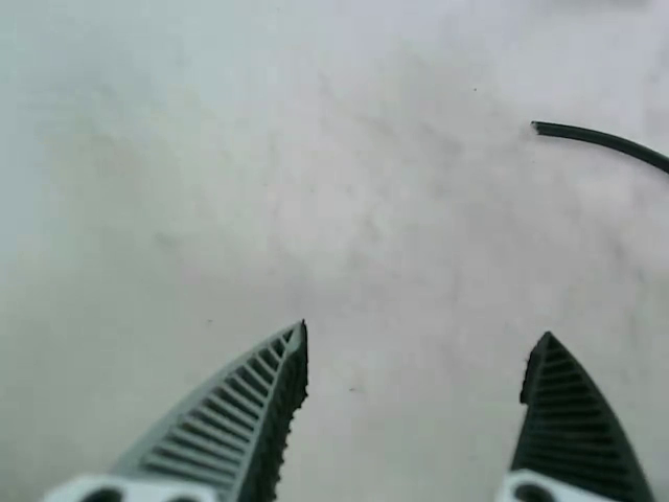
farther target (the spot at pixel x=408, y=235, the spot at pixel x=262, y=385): the spot at pixel x=408, y=235
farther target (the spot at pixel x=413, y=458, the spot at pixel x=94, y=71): the spot at pixel x=94, y=71
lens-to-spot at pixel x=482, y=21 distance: 18 centimetres
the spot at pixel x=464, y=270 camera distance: 17 centimetres
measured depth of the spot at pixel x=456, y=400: 16 centimetres
